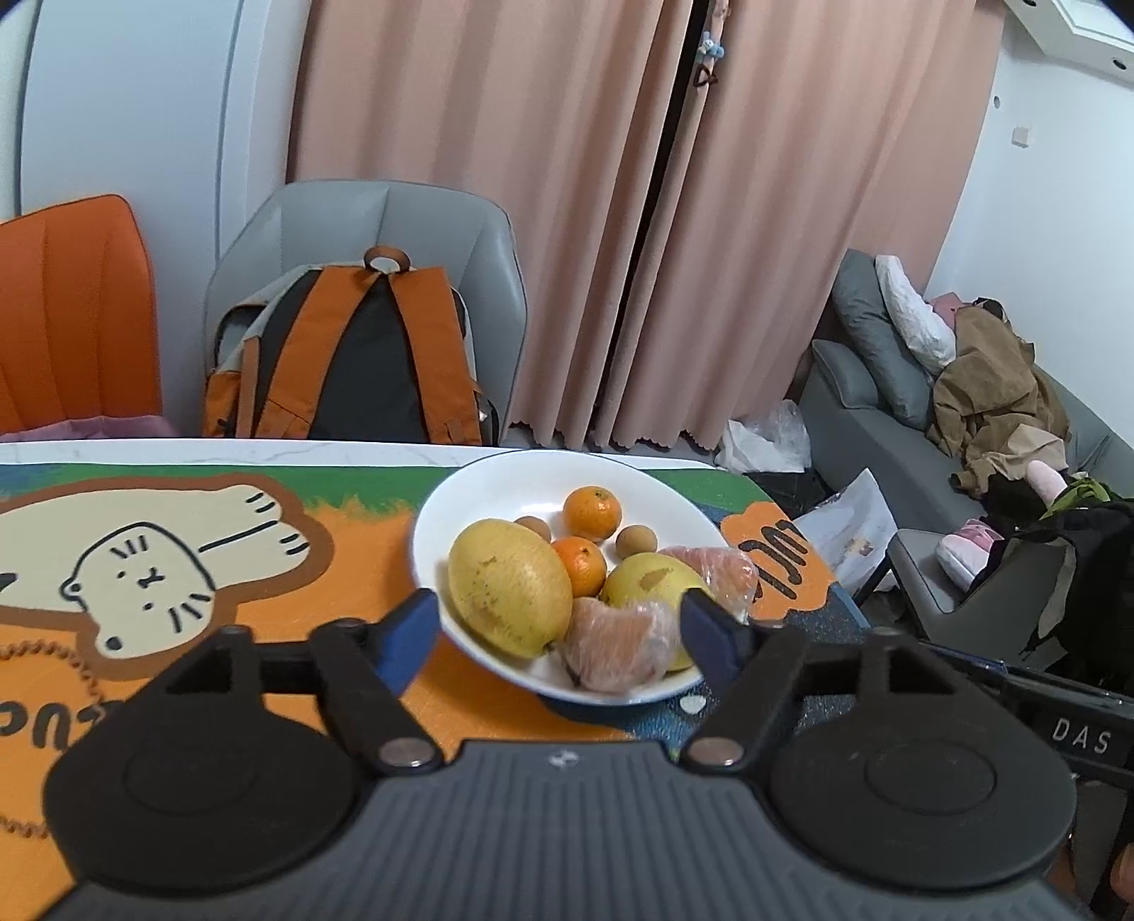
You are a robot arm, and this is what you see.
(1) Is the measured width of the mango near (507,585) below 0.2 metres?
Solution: yes
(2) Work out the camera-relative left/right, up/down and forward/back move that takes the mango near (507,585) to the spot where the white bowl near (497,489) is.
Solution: left: 0.017 metres, then up: 0.042 metres, then forward: 0.106 metres
